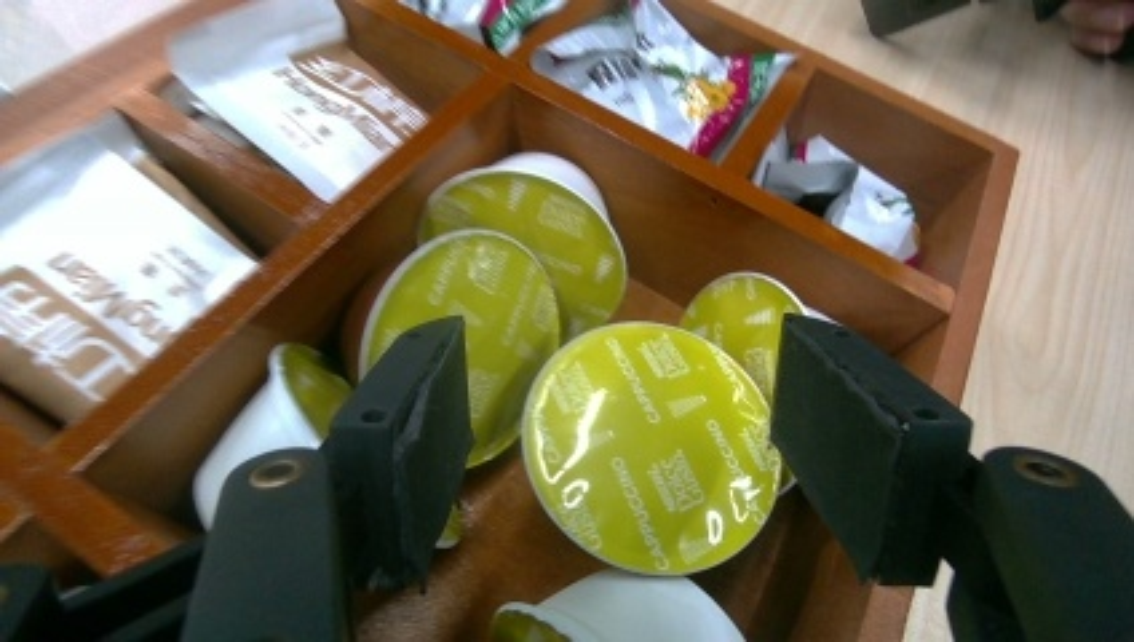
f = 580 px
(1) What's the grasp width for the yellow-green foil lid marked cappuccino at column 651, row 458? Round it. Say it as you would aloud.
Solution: Five centimetres
